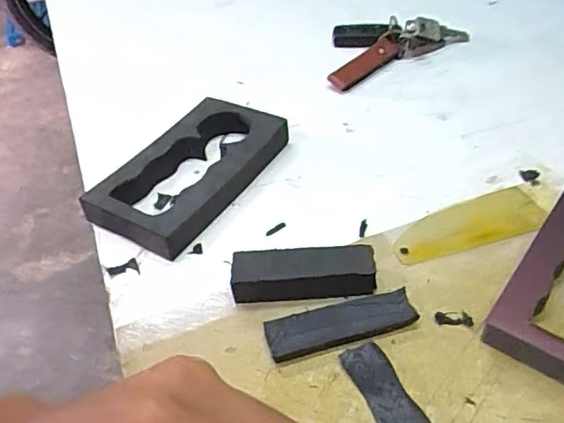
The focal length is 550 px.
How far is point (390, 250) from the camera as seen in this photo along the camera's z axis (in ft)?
1.113

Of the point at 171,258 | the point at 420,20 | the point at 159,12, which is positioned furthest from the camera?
the point at 159,12

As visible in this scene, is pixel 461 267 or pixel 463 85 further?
pixel 463 85

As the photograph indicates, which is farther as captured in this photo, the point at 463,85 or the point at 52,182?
the point at 52,182

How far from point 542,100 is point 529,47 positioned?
8.5 centimetres

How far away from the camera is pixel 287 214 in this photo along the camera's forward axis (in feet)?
1.245

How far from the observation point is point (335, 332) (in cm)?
29.3

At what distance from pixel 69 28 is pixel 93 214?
676 mm

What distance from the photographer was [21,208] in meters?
1.469

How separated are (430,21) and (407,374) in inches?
13.85

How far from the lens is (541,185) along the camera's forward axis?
0.376 m

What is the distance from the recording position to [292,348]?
0.942ft

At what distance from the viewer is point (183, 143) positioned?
42.4 cm

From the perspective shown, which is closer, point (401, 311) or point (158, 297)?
point (401, 311)

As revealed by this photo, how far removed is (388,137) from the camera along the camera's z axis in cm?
41.9

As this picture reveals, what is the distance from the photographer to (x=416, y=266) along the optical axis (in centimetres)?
33.1

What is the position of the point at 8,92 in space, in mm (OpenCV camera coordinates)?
(-981, -425, 1957)

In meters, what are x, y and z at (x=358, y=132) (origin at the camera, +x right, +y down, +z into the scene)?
(0.061, -0.062, 0.431)

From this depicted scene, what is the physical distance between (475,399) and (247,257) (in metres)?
0.143

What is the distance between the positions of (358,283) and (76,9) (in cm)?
79.9

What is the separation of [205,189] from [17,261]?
3.741 ft

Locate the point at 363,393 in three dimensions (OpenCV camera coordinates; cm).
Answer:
(4.1, 9.1, 27.5)

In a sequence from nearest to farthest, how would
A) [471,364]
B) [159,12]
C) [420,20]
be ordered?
1. [471,364]
2. [420,20]
3. [159,12]
